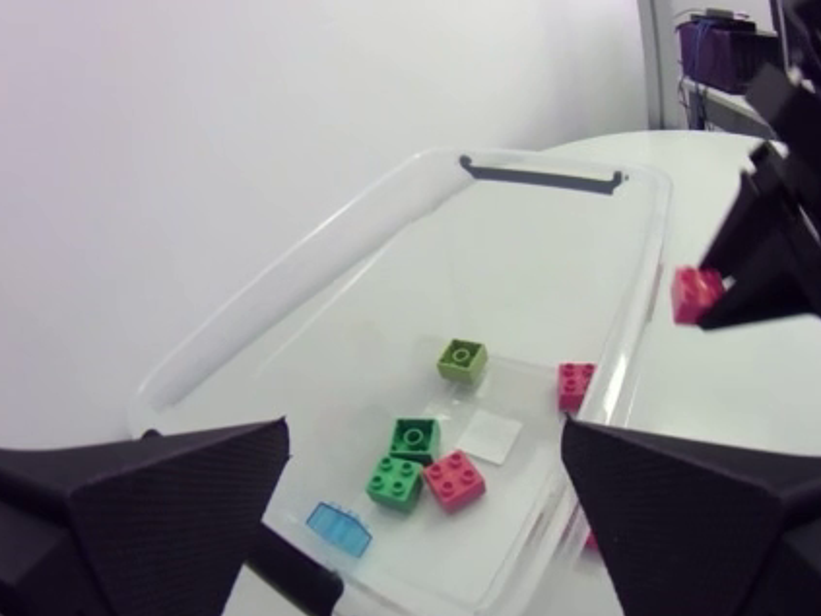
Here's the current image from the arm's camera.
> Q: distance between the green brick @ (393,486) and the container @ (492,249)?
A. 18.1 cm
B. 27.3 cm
A. 18.1 cm
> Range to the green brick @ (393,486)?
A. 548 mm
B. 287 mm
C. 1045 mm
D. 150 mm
B. 287 mm
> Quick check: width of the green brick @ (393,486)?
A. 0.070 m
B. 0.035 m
B. 0.035 m
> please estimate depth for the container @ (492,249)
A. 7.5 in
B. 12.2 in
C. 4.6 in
B. 12.2 in
